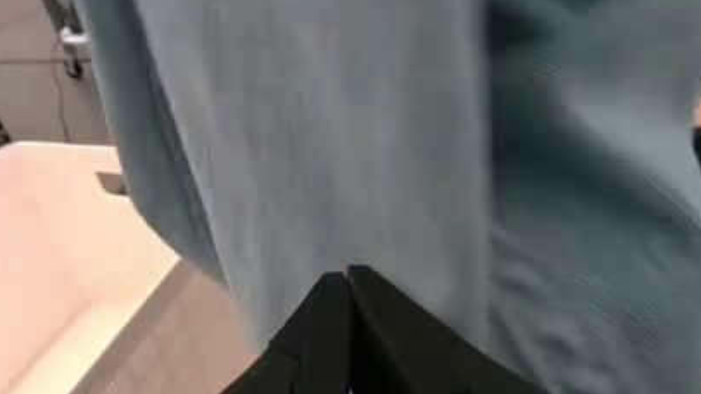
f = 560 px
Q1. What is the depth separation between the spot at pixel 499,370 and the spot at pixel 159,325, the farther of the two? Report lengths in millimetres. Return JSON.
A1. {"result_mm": 270}

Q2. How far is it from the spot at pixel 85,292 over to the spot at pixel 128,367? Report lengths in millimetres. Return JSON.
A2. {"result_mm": 336}

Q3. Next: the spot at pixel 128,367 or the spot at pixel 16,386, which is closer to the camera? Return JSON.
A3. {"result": "spot at pixel 128,367"}

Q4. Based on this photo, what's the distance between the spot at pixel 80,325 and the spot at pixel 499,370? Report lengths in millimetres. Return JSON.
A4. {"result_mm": 627}

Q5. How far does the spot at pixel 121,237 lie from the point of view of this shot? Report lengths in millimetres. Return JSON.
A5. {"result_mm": 547}

